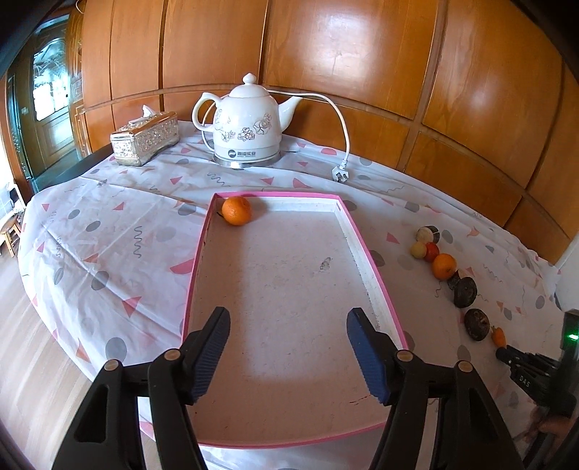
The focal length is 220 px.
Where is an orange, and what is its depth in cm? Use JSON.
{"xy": [236, 211], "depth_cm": 27.3}
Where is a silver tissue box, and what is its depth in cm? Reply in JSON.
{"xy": [137, 141], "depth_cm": 38.4}
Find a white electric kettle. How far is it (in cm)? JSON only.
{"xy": [248, 126], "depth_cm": 36.5}
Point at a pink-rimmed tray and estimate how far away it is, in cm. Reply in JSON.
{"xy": [288, 274], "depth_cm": 24.5}
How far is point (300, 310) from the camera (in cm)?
21.6
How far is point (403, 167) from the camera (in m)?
0.458
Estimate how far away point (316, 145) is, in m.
0.482
